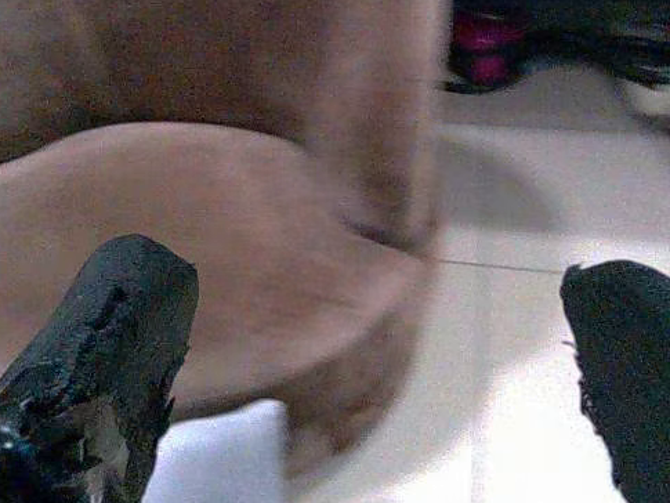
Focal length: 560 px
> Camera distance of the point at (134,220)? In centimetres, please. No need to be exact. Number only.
72
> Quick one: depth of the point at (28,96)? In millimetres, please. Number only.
901
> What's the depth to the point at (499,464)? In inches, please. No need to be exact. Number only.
34
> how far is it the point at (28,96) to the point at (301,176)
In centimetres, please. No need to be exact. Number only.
48
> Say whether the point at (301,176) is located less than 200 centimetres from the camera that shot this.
Yes
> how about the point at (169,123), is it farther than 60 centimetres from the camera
Yes
